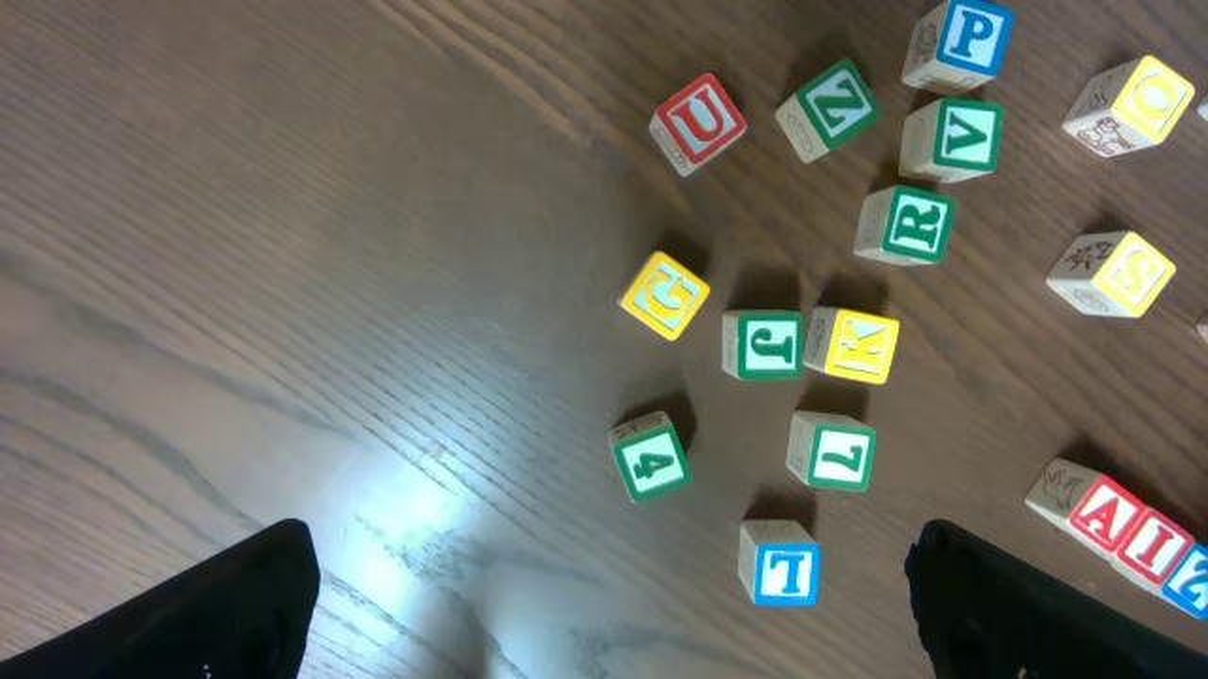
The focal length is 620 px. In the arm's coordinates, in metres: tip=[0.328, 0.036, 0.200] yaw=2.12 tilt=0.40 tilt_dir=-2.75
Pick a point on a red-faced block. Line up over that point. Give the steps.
Red-faced block: pixel (699, 123)
Going straight down, the gripper lands at: (578, 381)
Offset right in the image ≈ 0.050 m
Offset up in the image ≈ 0.117 m
Image right, in the arm's axes = (cos(yaw), sin(yaw)) = (cos(2.12), sin(2.12)) = (-0.522, 0.853)
Image up, in the arm's axes = (-sin(yaw), cos(yaw)) = (-0.853, -0.522)
Move = offset right * image right + offset up * image up = 0.050 * (-0.522, 0.853) + 0.117 * (-0.853, -0.522) = (-0.126, -0.018) m
Target = tip + move = (0.328, 0.036) + (-0.126, -0.018) = (0.202, 0.018) m
Length of the move = sqrt((-0.126)^2 + (-0.018)^2) = 0.127 m
Lined up before moving (within 0.02 m)? 0.127 >= 0.02, so no
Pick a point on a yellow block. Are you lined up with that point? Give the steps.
Yellow block: pixel (665, 295)
Going straight down, the gripper lands at: (578, 381)
Offset right in the image ≈ 0.037 m
Offset up in the image ≈ 0.042 m
Image right, in the arm's axes = (cos(yaw), sin(yaw)) = (cos(2.12), sin(2.12)) = (-0.522, 0.853)
Image up, in the arm's axes = (-sin(yaw), cos(yaw)) = (-0.853, -0.522)
Move = offset right * image right + offset up * image up = 0.037 * (-0.522, 0.853) + 0.042 * (-0.853, -0.522) = (-0.055, 0.010) m
Target = tip + move = (0.328, 0.036) + (-0.055, 0.010) = (0.273, 0.046) m
Length of the move = sqrt((-0.055)^2 + 0.010^2) = 0.056 m
Lined up (within 0.02 m)? 0.056 >= 0.02, so no
